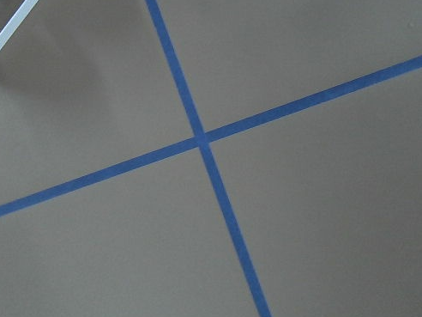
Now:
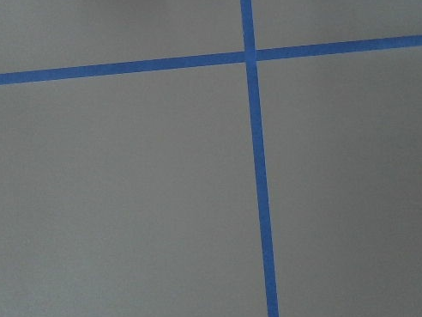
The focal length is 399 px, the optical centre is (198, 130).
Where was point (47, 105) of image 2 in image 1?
[23, 234]
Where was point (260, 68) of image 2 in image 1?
[214, 148]
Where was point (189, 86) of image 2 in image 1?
[151, 183]
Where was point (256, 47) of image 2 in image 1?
[205, 130]
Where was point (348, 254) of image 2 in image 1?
[354, 316]
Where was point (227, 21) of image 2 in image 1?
[171, 113]
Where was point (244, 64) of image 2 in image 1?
[197, 149]
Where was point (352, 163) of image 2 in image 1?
[331, 220]
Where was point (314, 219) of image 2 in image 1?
[308, 287]
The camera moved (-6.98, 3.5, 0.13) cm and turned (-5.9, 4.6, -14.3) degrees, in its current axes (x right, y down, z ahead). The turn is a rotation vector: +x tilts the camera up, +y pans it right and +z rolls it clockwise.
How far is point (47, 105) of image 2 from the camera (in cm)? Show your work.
Same point in image 1: (23, 234)
Lens distortion: small
Without the rotation = (23, 234) rotated by (5.9, -4.6, 14.3) degrees = (-29, 144)
Disparity in x = -29 - 47 = -76 px
Pixels from centre = -29 - 198 = -227 px
Depth = (focal length · move right - pixels from centre · move ahead) / disparity = (399 · (-6.98) - (-227) · 0.13) / (-76) = (-2785.02 - (-29.51)) / (-76) = -2755.51 / (-76) = 36.3 cm
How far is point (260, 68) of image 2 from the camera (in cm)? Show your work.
Same point in image 1: (214, 148)
Lens distortion: small
Without the rotation = (214, 148) rotated by (5.9, -4.6, 14.3) degrees = (182, 107)
Disparity in x = 182 - 260 = -78 px
Pixels from centre = 182 - 198 = -16 px
Depth = (focal length · move right - pixels from centre · move ahead) / disparity = (399 · (-6.98) - (-16) · 0.13) / (-78) = (-2785.02 - (-2.08)) / (-78) = -2782.94 / (-78) = 35.7 cm
